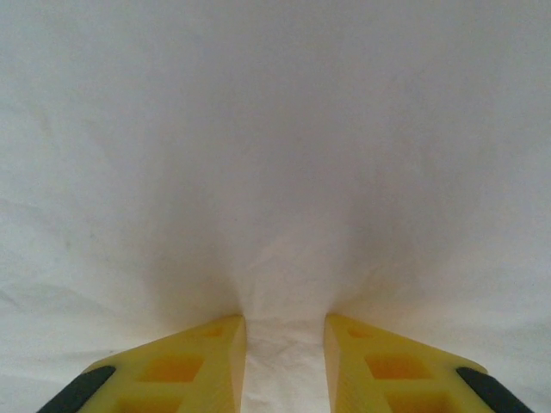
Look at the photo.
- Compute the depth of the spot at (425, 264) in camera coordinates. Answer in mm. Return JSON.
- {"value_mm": 78}
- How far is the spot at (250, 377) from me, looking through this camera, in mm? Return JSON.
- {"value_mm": 97}
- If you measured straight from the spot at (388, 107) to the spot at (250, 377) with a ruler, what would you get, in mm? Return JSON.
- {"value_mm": 82}
